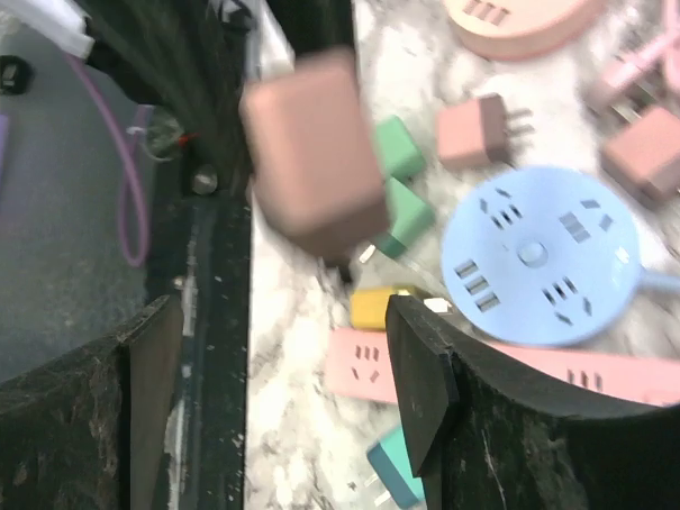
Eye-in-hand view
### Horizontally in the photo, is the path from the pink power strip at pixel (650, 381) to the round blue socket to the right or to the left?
left

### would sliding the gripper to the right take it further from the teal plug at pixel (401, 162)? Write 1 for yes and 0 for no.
0

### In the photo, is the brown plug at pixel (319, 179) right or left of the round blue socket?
left

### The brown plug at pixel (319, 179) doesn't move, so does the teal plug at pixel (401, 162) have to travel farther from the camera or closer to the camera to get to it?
closer

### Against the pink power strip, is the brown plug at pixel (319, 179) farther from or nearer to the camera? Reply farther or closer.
closer

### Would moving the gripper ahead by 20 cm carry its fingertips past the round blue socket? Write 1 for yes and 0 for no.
1

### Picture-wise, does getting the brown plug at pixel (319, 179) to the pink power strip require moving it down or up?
down

